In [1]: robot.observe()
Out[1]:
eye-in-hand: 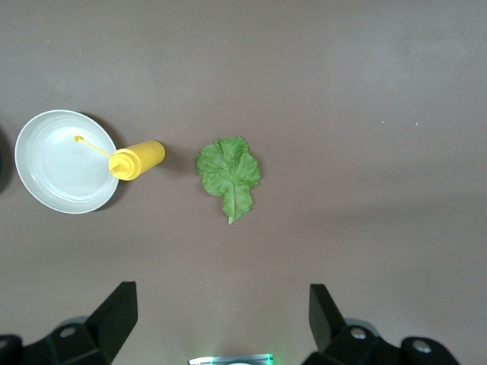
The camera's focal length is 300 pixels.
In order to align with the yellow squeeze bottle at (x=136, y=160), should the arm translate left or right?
My answer: left.
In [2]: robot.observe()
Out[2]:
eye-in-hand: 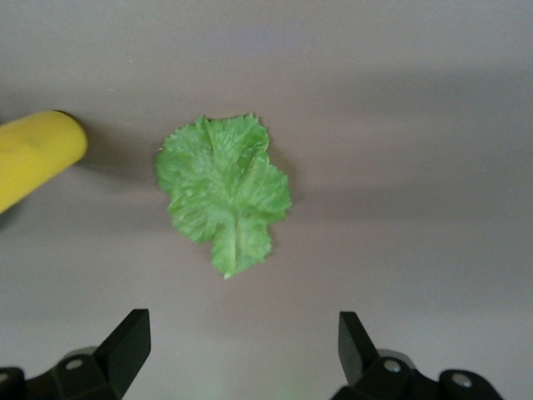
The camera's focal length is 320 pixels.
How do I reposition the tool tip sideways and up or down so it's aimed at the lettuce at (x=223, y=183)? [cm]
Correction is 2.7 cm left and 6.1 cm up.
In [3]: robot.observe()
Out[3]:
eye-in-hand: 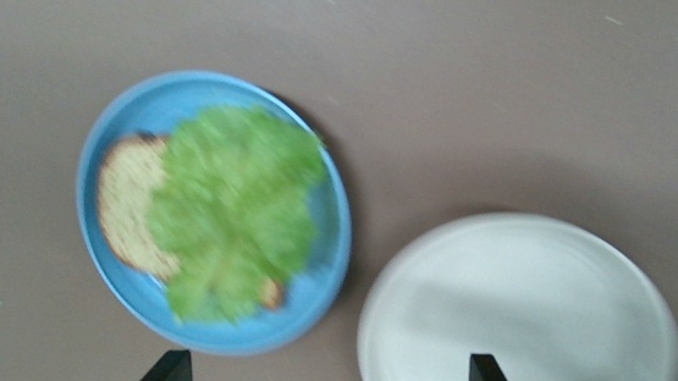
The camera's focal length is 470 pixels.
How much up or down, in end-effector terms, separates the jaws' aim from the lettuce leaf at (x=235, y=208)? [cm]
It's 3.3 cm up.
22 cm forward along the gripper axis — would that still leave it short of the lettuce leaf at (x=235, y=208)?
No.
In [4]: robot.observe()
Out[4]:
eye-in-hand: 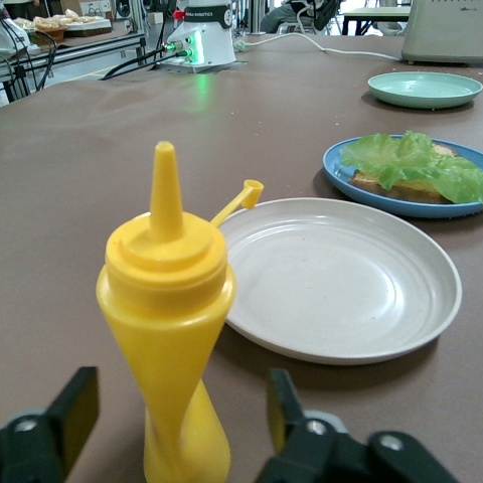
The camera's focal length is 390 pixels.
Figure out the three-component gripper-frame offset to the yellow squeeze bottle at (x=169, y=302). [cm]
0.2 cm left, 4.8 cm up and 4.6 cm back to reach the yellow squeeze bottle at (x=169, y=302).
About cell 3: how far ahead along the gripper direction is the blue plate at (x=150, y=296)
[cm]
18.3 cm.
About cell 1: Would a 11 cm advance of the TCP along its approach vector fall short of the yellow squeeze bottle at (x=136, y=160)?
Yes.
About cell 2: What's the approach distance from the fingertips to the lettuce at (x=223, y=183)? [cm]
Something like 12.7 cm.
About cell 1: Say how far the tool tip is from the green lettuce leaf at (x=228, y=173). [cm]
40.6 cm from the fingertips.
